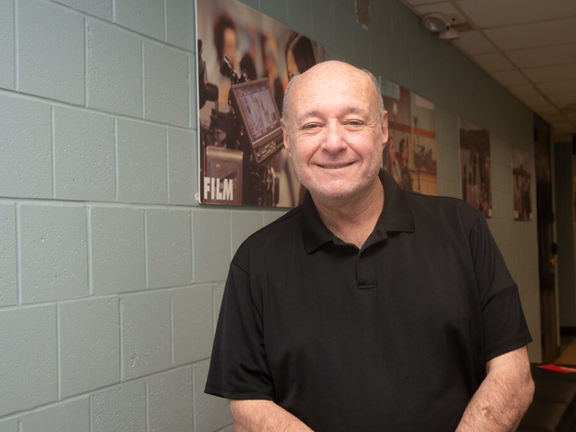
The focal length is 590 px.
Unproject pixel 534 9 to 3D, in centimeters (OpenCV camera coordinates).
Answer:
(158, -132, 373)

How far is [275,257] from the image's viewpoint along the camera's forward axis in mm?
1287

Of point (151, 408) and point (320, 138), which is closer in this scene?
point (320, 138)

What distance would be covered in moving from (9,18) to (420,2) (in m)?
2.79

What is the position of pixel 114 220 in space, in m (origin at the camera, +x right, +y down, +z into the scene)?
(-0.50, 0.01, 1.69)

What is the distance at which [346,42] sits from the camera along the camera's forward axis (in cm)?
301

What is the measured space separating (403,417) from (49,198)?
1004mm

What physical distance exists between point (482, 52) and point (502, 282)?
12.9 feet

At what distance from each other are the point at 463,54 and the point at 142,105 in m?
3.63

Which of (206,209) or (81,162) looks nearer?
(81,162)

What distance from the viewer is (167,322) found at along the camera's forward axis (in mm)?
1873

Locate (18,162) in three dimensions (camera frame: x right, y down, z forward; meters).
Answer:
(-0.65, -0.13, 1.42)

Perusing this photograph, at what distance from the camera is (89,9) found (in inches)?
64.2

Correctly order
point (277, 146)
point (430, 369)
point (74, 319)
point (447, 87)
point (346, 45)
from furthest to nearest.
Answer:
point (447, 87)
point (346, 45)
point (277, 146)
point (74, 319)
point (430, 369)

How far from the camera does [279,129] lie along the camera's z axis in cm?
241

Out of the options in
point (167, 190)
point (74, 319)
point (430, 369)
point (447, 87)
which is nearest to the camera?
point (430, 369)

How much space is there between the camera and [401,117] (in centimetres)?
356

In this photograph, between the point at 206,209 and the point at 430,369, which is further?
the point at 206,209

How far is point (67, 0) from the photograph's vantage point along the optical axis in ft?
5.14

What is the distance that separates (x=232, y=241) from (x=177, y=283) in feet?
1.06

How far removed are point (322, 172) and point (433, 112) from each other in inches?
122

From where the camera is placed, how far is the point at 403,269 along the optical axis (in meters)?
1.21

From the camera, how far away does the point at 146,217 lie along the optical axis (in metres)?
1.80
